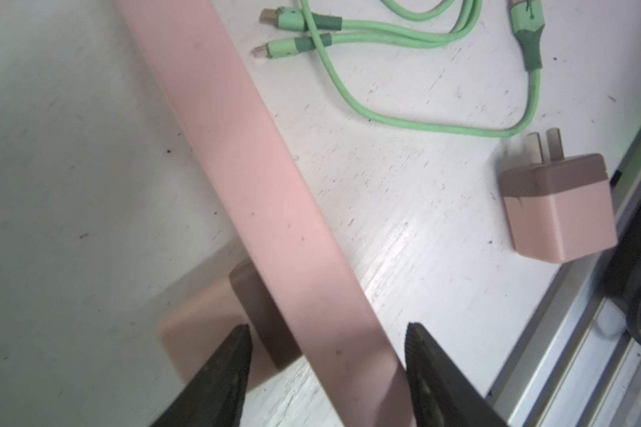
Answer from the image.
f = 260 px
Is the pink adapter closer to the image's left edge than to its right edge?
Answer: yes
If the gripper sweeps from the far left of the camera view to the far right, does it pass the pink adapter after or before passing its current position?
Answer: before
